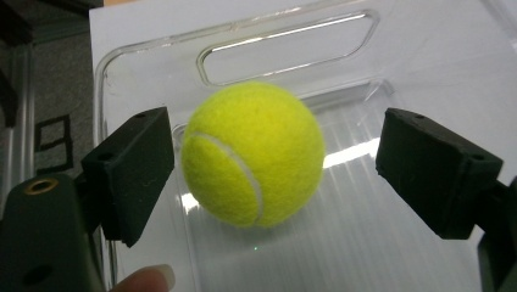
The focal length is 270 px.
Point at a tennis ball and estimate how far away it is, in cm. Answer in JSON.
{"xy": [254, 151], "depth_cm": 9.7}
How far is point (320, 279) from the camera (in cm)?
14.1
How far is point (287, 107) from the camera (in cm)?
10.5
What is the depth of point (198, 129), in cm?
10.5
